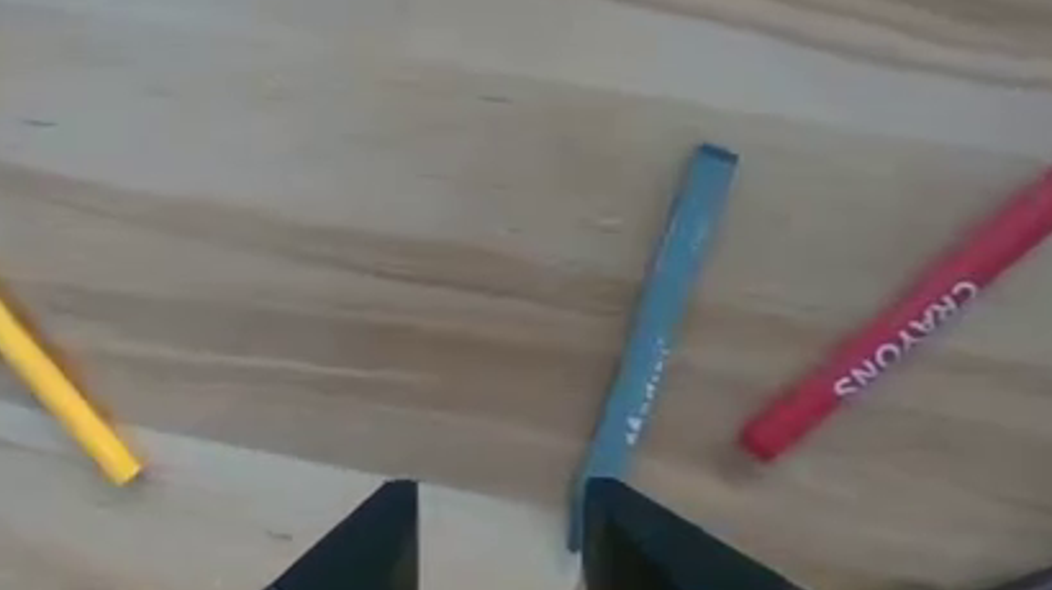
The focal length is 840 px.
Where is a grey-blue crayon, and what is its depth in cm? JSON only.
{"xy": [709, 175], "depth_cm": 16.6}
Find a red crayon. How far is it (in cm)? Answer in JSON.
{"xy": [955, 280], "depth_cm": 16.1}
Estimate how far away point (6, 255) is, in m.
0.19
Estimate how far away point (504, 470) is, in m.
0.19
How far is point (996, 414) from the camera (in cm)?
17.0
